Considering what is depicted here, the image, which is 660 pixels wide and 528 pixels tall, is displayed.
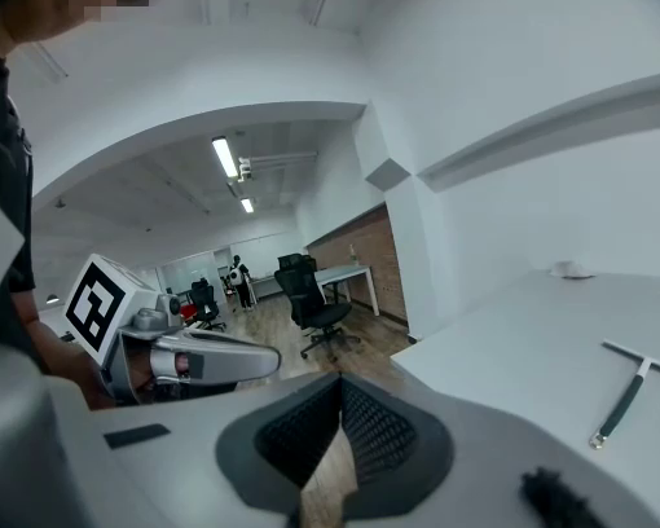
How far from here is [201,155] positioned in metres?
2.952

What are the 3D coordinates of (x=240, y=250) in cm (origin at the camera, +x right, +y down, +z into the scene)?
(-259.3, -40.6, 539.1)

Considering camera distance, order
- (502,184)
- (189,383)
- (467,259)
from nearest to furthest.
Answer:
(189,383) → (502,184) → (467,259)

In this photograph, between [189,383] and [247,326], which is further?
[247,326]

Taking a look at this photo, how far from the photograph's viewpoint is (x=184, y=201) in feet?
14.093

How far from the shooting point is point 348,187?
99.35 inches

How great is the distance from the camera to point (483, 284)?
1108mm

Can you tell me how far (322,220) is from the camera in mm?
3934

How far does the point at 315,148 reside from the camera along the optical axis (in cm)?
342.7

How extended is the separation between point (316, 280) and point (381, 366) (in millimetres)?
1334

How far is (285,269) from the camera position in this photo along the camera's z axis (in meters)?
2.209

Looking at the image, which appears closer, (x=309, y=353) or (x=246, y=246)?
(x=309, y=353)

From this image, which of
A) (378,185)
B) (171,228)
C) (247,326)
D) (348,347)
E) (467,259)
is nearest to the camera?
(467,259)

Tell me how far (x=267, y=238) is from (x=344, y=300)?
10.122ft

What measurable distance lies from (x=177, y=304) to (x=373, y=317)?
275.9 cm

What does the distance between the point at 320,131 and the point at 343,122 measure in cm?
94.0

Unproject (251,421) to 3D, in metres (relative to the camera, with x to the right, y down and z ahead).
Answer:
(-0.029, 0.055, 0.055)

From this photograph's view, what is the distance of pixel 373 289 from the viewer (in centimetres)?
274.5

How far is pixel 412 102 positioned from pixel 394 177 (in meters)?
0.585

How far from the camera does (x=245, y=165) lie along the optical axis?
304.9 cm

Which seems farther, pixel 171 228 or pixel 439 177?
pixel 171 228

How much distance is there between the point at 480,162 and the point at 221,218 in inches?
233.44

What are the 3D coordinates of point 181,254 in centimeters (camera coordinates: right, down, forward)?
(-416.3, -31.3, 481.0)
